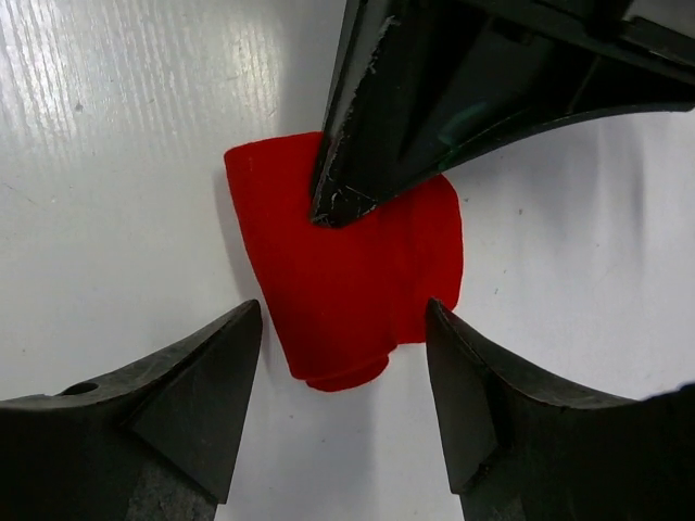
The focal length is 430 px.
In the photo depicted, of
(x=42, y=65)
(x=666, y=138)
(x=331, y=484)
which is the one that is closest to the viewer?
(x=42, y=65)

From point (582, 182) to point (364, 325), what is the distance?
0.471 ft

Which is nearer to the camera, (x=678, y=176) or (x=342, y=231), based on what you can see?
(x=342, y=231)

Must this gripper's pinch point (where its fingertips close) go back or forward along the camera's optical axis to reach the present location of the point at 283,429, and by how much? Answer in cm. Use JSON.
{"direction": "forward", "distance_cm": 2.5}

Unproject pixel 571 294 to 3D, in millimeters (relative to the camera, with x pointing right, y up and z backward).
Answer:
(114, -19, -224)

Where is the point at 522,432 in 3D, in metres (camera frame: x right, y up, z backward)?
(0.024, -0.025, -0.060)

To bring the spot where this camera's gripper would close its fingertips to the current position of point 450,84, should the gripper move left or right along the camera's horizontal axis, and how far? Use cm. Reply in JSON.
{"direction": "right", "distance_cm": 3.0}

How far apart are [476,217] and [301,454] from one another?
129 millimetres

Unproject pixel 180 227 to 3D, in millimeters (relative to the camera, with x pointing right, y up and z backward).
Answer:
(-62, 11, -151)

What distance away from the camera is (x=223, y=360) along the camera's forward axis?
10.9 centimetres

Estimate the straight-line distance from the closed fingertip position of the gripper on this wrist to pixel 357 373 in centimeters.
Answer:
3.1

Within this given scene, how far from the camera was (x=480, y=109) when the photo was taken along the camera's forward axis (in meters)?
0.120

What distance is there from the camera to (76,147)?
13.6cm

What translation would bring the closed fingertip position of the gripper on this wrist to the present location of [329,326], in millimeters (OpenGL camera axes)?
(-4, -5, -1)

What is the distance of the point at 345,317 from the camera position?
151mm

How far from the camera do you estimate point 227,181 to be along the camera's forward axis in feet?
0.507

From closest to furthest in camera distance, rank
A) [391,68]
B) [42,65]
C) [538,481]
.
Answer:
[538,481]
[391,68]
[42,65]

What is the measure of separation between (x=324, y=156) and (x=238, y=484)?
134mm

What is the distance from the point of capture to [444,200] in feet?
0.559

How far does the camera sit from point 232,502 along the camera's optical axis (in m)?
0.170

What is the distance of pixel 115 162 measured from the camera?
0.462ft

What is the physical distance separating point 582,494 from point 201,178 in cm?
14.2

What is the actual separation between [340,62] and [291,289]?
74 millimetres

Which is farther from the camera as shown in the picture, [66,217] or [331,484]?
[331,484]

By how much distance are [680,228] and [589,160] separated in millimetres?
86

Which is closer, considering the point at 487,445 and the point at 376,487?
the point at 487,445

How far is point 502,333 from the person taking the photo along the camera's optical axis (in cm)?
21.0
